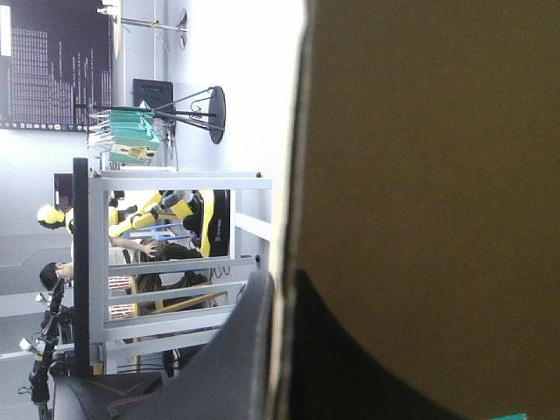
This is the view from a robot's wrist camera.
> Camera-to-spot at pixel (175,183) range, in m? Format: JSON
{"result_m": 1.64}
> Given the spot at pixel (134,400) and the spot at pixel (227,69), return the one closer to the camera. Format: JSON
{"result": "spot at pixel (134,400)"}
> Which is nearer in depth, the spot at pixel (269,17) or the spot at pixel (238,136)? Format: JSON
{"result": "spot at pixel (269,17)"}
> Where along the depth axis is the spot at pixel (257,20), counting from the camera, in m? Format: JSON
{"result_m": 3.03}
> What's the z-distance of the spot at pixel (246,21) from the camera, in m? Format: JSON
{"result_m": 3.22}
